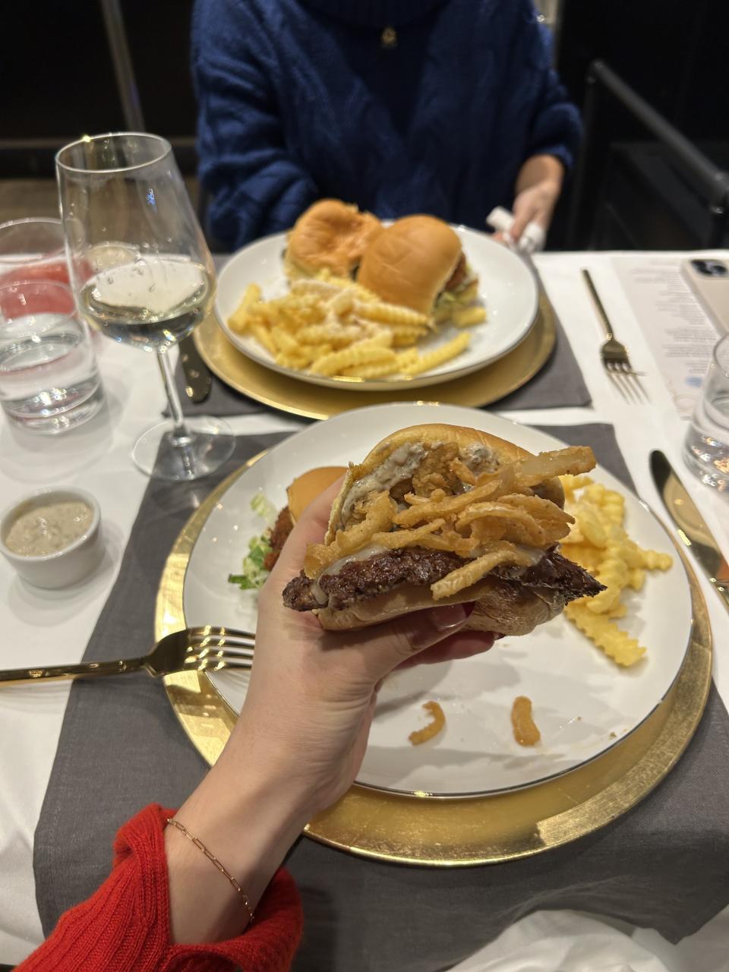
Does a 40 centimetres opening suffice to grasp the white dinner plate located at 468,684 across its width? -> yes
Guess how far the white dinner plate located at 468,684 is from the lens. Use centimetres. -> 44 centimetres
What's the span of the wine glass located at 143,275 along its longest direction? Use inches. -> 9 inches
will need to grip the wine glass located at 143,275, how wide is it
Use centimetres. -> 9 centimetres
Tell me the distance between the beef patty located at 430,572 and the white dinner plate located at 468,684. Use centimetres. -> 13 centimetres
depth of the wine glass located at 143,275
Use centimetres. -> 53 centimetres
